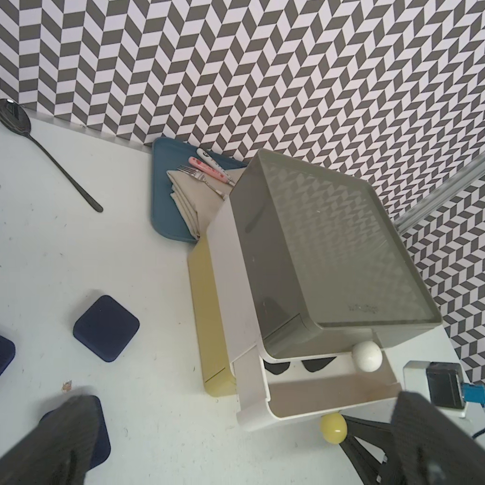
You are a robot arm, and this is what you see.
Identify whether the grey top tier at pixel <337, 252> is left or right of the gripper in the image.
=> right
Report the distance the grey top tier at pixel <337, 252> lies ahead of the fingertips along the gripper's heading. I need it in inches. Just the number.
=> 8.8
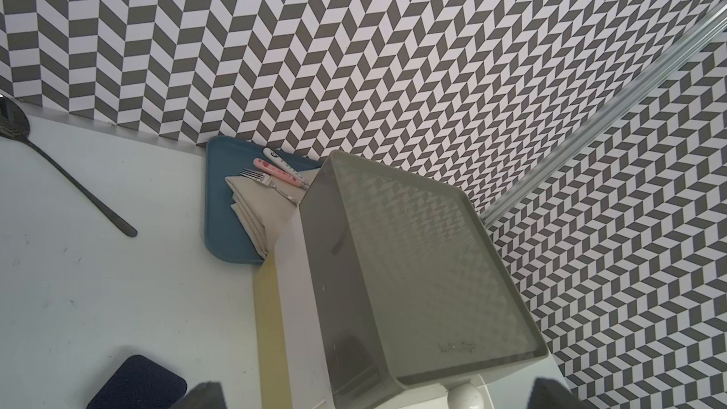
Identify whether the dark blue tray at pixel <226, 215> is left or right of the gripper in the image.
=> left
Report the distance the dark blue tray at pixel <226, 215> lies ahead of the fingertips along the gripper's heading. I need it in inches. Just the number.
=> 12.7
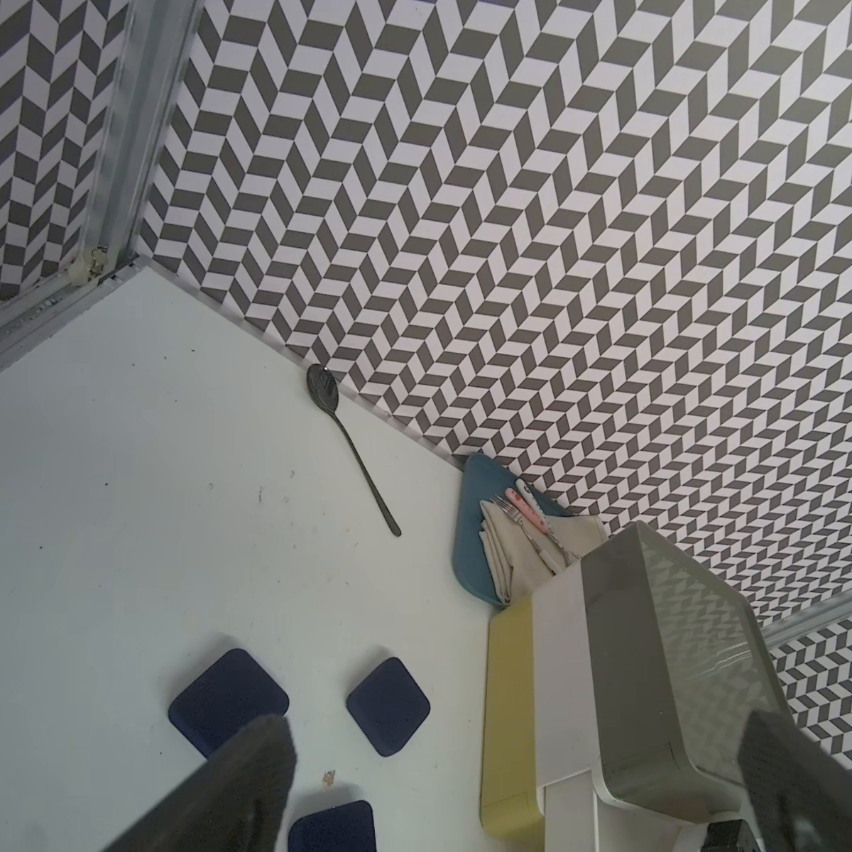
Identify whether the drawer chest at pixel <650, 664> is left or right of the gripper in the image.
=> right
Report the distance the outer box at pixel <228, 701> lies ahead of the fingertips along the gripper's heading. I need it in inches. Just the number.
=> 6.2
